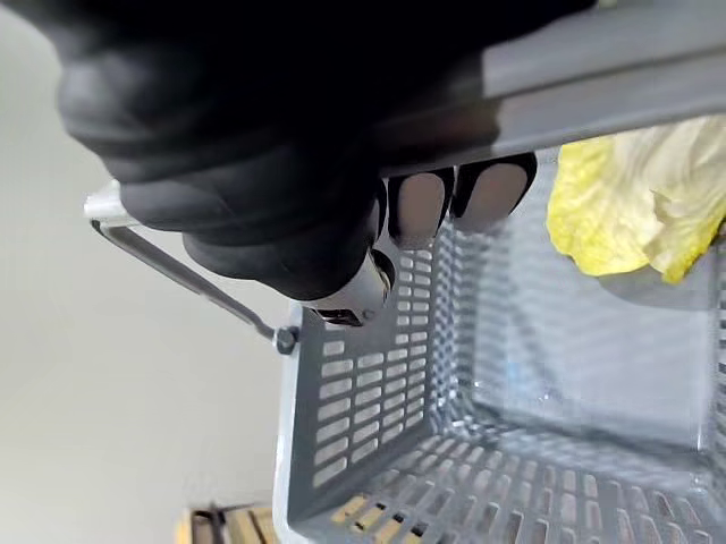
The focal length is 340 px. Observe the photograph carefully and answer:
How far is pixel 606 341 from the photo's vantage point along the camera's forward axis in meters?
0.295

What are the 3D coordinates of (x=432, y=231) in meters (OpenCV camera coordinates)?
(0.024, -0.016, 0.103)

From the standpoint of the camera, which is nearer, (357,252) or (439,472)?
(357,252)

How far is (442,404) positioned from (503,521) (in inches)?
5.16

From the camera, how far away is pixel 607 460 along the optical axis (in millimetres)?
263

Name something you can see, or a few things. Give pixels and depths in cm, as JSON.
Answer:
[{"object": "flat grey handle", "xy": [636, 79], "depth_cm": 5.3}]

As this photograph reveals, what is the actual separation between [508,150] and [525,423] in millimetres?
317

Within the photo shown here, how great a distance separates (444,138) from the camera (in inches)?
2.58

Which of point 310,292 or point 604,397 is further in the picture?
point 604,397

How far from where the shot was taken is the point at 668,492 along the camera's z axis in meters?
0.226

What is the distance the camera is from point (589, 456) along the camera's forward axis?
0.269 m

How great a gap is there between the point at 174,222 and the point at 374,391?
262mm

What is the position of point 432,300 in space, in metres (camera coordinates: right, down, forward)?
(0.080, 0.017, 0.350)

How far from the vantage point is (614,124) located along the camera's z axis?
0.198ft

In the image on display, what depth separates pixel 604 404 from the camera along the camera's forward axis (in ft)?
0.949

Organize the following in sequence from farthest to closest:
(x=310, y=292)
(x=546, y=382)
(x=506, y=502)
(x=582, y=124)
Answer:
(x=546, y=382), (x=506, y=502), (x=310, y=292), (x=582, y=124)

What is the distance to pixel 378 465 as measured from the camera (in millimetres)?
282

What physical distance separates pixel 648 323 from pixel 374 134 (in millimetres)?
324
